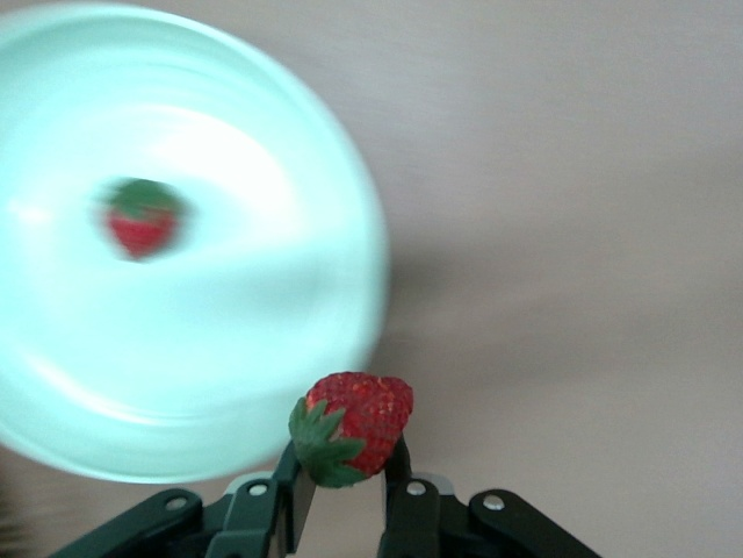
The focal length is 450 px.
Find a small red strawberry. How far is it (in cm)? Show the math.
Location: (143, 212)
Endpoints: (117, 240), (166, 190)
Span in the image = sqrt((166 - 117)**2 + (240 - 190)**2) = 70 px
Real span ~ 2.9 cm
Depth = focal length * real span / span in the image = 450 * 2.9 / 70 = 18.6 cm
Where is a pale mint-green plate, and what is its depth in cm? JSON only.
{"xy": [158, 369], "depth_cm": 21.5}
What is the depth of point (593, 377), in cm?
23.2
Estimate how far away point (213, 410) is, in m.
0.216
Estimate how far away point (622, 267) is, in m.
0.222
